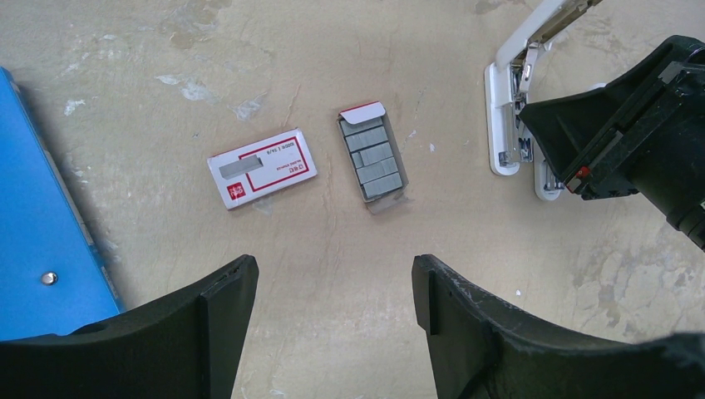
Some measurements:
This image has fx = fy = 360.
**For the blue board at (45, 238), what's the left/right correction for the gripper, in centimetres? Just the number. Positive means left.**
17.1

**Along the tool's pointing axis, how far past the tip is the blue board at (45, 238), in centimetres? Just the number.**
4.0

